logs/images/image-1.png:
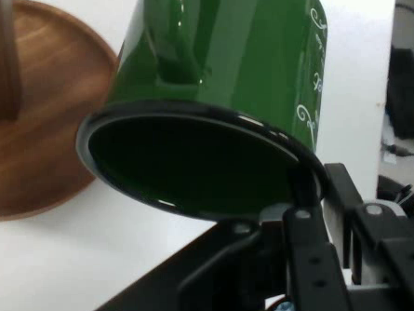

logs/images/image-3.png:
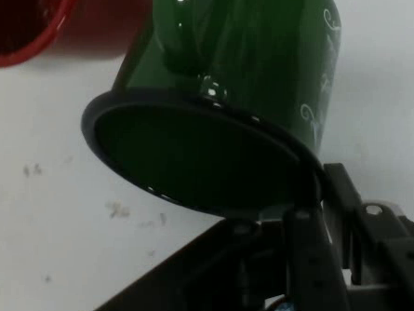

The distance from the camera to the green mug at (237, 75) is 0.169 meters.
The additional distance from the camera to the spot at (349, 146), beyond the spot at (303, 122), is 0.110 meters.
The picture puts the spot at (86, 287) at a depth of 0.362 meters.
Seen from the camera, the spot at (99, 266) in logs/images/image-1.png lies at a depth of 0.321 meters.
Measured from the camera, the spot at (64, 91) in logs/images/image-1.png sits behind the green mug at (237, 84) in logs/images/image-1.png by 0.189 meters.
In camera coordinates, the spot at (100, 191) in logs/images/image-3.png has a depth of 0.348 meters.
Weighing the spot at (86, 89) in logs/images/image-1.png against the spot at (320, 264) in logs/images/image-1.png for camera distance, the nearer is the spot at (320, 264) in logs/images/image-1.png.
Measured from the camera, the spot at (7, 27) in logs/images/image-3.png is 0.315 meters away.
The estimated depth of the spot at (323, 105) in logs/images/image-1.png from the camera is 0.406 meters.
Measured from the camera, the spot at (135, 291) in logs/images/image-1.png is 0.120 meters away.
